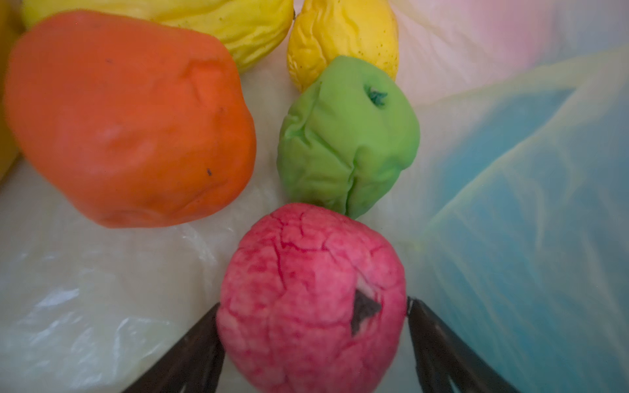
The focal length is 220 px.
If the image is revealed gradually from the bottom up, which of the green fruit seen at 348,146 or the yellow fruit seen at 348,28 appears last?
the yellow fruit
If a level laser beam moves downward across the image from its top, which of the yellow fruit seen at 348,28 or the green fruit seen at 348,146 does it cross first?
the yellow fruit
